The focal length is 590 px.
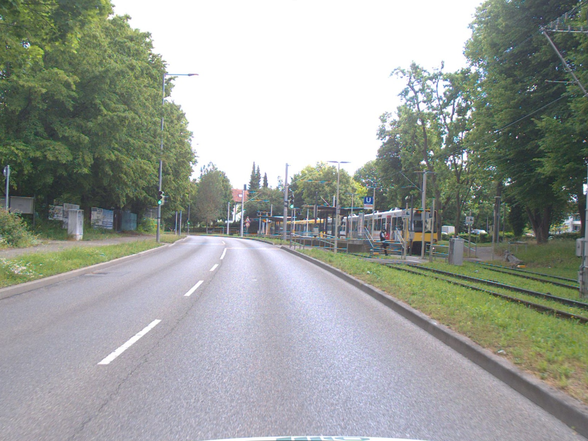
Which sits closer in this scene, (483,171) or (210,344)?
(210,344)

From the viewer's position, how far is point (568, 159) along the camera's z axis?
29692 mm

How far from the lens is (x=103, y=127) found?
2796 cm

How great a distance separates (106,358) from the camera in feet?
21.5

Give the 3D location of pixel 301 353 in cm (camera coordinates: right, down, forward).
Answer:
(9, 149, 697)

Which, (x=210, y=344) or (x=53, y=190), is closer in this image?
(x=210, y=344)

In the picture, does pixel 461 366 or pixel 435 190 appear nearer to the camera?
pixel 461 366

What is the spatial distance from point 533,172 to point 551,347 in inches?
1223

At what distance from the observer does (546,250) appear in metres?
35.0

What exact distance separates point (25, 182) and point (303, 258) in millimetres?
15649

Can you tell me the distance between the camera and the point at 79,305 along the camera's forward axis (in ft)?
34.4

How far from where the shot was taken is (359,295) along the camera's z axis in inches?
489

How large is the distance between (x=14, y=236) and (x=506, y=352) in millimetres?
19422

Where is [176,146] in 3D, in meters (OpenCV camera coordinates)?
(-9.93, -5.93, 50.16)

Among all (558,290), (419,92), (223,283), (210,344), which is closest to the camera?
(210,344)

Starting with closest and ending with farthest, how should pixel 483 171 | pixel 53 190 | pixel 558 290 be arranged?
pixel 558 290, pixel 53 190, pixel 483 171

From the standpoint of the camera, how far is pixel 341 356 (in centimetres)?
682

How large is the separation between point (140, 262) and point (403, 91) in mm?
47644

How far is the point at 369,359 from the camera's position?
6.68m

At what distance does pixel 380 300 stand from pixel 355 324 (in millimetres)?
2821

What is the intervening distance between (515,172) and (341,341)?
32.7 metres

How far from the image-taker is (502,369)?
19.6 ft

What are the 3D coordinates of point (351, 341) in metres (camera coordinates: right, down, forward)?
(0.74, 1.49, 7.68)
